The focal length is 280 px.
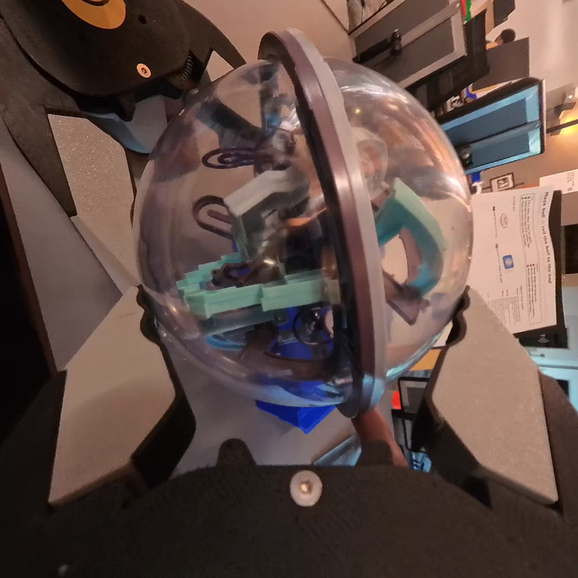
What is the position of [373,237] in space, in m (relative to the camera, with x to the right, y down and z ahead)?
(0.022, -0.013, 0.070)

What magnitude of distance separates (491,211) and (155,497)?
65.4cm

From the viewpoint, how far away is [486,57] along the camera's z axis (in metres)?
1.656

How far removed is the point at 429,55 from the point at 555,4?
7.006 meters

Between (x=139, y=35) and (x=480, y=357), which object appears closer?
(x=480, y=357)

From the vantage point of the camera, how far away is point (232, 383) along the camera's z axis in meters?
0.108

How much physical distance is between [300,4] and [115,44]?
67.6cm

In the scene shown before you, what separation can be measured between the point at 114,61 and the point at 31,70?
0.103 ft

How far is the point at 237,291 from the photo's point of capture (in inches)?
3.48

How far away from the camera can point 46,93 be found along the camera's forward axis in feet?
0.402

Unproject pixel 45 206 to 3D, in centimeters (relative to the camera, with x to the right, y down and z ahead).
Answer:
(-21.3, -7.2, 26.1)

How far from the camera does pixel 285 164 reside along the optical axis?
0.085 m

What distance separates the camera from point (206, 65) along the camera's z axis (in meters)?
0.161

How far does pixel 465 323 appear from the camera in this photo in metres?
0.093

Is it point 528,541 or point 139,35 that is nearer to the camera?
point 528,541

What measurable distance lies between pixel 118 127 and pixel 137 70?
30 millimetres

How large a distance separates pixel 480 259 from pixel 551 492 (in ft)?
1.899

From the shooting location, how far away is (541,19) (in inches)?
184.89

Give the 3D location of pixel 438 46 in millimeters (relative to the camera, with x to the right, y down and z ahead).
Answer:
(399, -637, 729)

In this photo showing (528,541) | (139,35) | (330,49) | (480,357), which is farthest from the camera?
(330,49)

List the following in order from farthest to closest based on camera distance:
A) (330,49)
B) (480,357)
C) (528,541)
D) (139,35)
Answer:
(330,49), (139,35), (480,357), (528,541)

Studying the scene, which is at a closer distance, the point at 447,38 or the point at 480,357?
the point at 480,357

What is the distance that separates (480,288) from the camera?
521 mm
